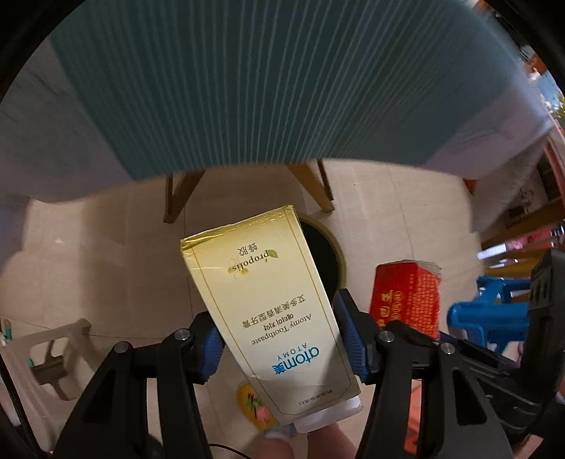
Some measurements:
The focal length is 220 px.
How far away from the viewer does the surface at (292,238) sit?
Maybe 0.089 m.
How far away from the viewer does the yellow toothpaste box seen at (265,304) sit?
Maybe 0.086 m.
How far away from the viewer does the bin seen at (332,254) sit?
Maybe 0.425 m.
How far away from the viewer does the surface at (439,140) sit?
Maybe 0.118 m.
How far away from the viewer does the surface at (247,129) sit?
Maybe 0.100 m.
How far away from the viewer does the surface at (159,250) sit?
Maybe 0.593 m.
